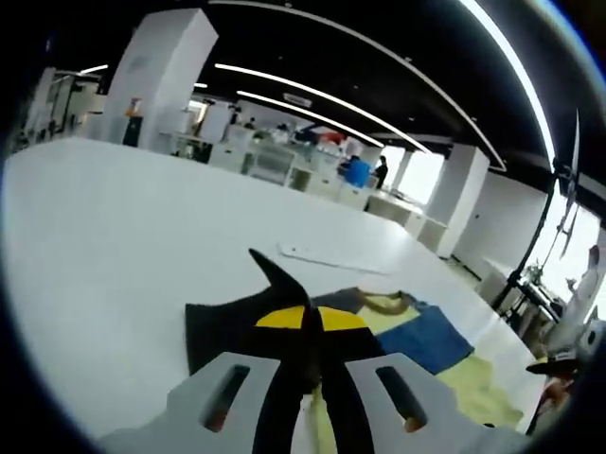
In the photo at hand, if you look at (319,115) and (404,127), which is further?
(319,115)

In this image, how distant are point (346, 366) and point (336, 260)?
0.392 m

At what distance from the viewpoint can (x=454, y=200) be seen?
11.417ft

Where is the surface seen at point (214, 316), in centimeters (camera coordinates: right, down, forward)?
(-10.9, 10.7, 19.0)

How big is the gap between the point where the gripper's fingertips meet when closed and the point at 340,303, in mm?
200

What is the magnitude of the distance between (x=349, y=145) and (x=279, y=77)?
3189 millimetres

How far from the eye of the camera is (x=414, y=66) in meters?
1.926

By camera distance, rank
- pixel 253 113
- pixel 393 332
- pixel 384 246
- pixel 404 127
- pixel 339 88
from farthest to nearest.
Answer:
pixel 253 113
pixel 404 127
pixel 339 88
pixel 384 246
pixel 393 332

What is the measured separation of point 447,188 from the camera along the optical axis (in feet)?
12.165

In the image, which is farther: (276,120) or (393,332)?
(276,120)

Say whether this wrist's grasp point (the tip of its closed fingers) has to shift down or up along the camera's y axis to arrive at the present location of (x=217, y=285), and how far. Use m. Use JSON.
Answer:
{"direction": "down", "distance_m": 0.036}

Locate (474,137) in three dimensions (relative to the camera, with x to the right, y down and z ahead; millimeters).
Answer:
(3388, -1750, 2846)

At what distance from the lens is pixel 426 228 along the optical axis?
375.9 centimetres

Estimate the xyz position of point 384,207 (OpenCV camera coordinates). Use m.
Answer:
(1.238, -0.243, 3.225)

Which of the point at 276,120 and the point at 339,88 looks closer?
the point at 339,88

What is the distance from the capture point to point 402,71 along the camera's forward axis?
219.9cm

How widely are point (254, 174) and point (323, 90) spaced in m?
3.696

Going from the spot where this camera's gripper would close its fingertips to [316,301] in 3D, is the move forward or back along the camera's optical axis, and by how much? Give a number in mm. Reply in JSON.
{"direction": "forward", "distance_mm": 166}

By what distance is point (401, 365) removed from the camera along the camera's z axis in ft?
0.171

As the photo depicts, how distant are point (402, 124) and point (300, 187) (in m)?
3.979

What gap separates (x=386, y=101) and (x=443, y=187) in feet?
7.590

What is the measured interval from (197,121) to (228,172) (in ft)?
5.643

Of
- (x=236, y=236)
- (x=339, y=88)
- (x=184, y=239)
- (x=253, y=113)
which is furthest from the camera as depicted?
(x=253, y=113)

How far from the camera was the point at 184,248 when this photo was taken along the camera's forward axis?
11.07 inches

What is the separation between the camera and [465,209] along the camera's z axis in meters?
3.477

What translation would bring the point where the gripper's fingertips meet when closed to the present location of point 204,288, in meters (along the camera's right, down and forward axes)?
(-0.140, 0.037, 0.105)

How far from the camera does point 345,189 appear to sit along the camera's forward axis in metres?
2.413
